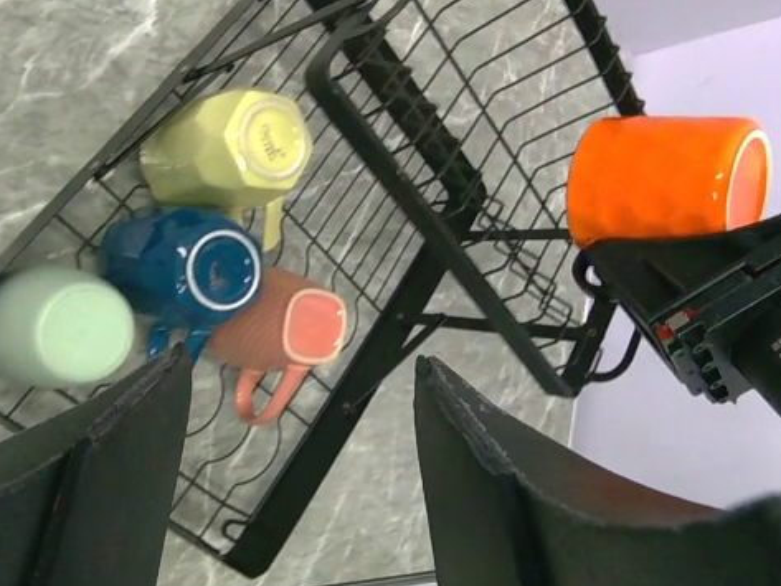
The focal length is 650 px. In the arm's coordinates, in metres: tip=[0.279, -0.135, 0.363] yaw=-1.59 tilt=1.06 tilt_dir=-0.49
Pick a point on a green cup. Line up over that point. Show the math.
Green cup: at (53, 326)
Going straight down, the gripper lands at: (37, 325)
Offset right in the image ~ 0.007 m
Offset up in the image ~ -0.001 m
Image right, in the arm's axes = (cos(yaw), sin(yaw)) = (cos(-1.59), sin(-1.59)) = (-0.019, -1.000)
Image up, in the arm's axes = (-sin(yaw), cos(yaw)) = (1.000, -0.019)
Move = offset right * image right + offset up * image up = 0.007 * (-0.019, -1.000) + (-0.001) * (1.000, -0.019) = (-0.001, -0.007) m
Goal = tip + move = (0.279, -0.135) + (-0.001, -0.007) = (0.278, -0.142) m
Distance to move = sqrt((-0.001)**2 + (-0.007)**2) = 0.007 m
Lined up already (within 0.02 m)? 0.007 < 0.02, so yes
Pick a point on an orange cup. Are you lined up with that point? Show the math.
Orange cup: at (648, 177)
Going straight down, the gripper lands at: (37, 325)
Offset right in the image ~ 0.271 m
Offset up in the image ~ 0.084 m
Image right, in the arm's axes = (cos(yaw), sin(yaw)) = (cos(-1.59), sin(-1.59)) = (-0.019, -1.000)
Image up, in the arm's axes = (-sin(yaw), cos(yaw)) = (1.000, -0.019)
Move = offset right * image right + offset up * image up = 0.271 * (-0.019, -1.000) + 0.084 * (1.000, -0.019) = (0.079, -0.273) m
Goal = tip + move = (0.279, -0.135) + (0.079, -0.273) = (0.358, -0.408) m
Distance to move = sqrt(0.079**2 + (-0.273)**2) = 0.284 m
Lined up (within 0.02 m)? 0.284 >= 0.02, so no
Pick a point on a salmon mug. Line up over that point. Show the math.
Salmon mug: at (291, 330)
Going straight down, the gripper lands at: (37, 325)
Offset right in the image ~ 0.154 m
Offset up in the image ~ -0.006 m
Image right, in the arm's axes = (cos(yaw), sin(yaw)) = (cos(-1.59), sin(-1.59)) = (-0.019, -1.000)
Image up, in the arm's axes = (-sin(yaw), cos(yaw)) = (1.000, -0.019)
Move = offset right * image right + offset up * image up = 0.154 * (-0.019, -1.000) + (-0.006) * (1.000, -0.019) = (-0.009, -0.154) m
Goal = tip + move = (0.279, -0.135) + (-0.009, -0.154) = (0.270, -0.289) m
Distance to move = sqrt((-0.009)**2 + (-0.154)**2) = 0.154 m
Lined up already (within 0.02 m)? 0.154 >= 0.02, so no
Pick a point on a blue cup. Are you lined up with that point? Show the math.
Blue cup: at (185, 264)
Going straight down, the gripper lands at: (37, 325)
Offset right in the image ~ 0.076 m
Offset up in the image ~ 0.033 m
Image right, in the arm's axes = (cos(yaw), sin(yaw)) = (cos(-1.59), sin(-1.59)) = (-0.019, -1.000)
Image up, in the arm's axes = (-sin(yaw), cos(yaw)) = (1.000, -0.019)
Move = offset right * image right + offset up * image up = 0.076 * (-0.019, -1.000) + 0.033 * (1.000, -0.019) = (0.032, -0.077) m
Goal = tip + move = (0.279, -0.135) + (0.032, -0.077) = (0.311, -0.212) m
Distance to move = sqrt(0.032**2 + (-0.077)**2) = 0.083 m
Lined up (within 0.02 m)? 0.083 >= 0.02, so no
